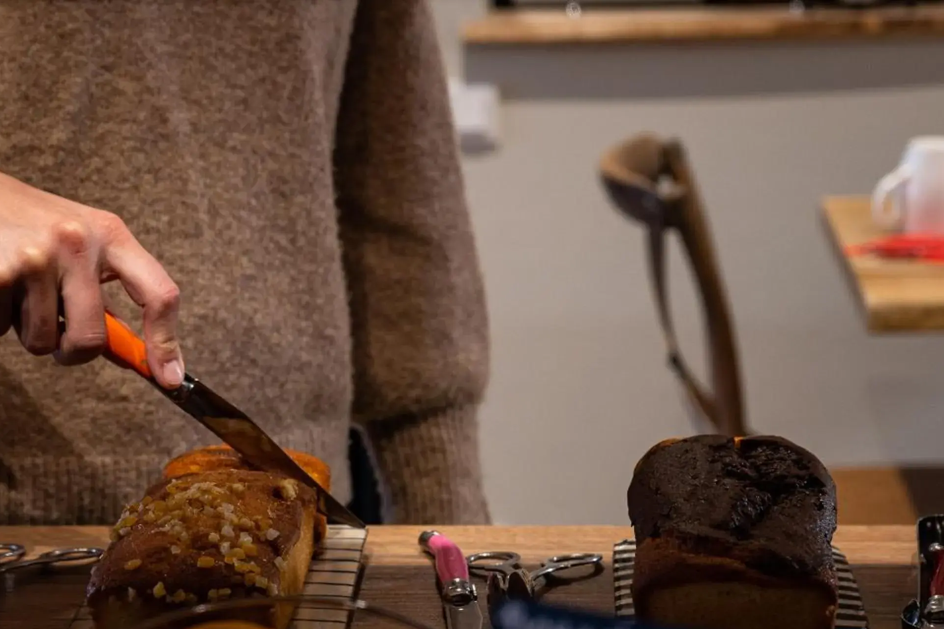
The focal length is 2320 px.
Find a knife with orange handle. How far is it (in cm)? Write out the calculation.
Position in the image: (219, 417)
Endpoints: (104, 323), (361, 526)
Apparent span = √((361 − 104)² + (526 − 323)²) = 328 px
Physical span ≈ 21.0 cm
Distance from the camera = focal length × physical span / apparent span = 2320 × 21.0 / 328 = 148.5 cm
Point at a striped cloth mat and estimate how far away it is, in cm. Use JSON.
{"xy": [302, 628], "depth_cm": 136.6}
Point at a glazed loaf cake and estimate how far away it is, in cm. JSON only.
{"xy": [739, 547], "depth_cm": 131.7}
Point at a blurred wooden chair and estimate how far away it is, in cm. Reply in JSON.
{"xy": [721, 399], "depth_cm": 248.0}
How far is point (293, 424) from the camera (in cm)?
170.0
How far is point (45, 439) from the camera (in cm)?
161.6
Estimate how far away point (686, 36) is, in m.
3.14
